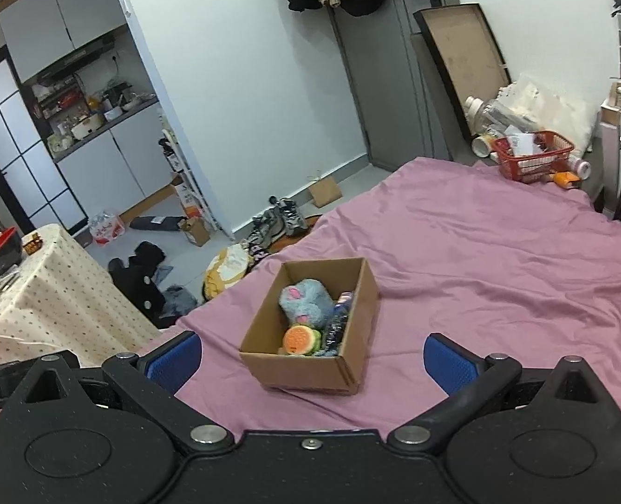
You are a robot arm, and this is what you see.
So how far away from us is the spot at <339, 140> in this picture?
1.81 m
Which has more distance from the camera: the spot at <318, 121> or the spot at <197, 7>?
The spot at <318, 121>
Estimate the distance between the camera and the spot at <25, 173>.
2.15 m
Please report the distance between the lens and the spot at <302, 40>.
1.46 m
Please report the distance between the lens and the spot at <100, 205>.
2.26 m
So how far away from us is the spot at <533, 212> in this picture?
0.59 m
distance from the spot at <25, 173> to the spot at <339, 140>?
2.61 m
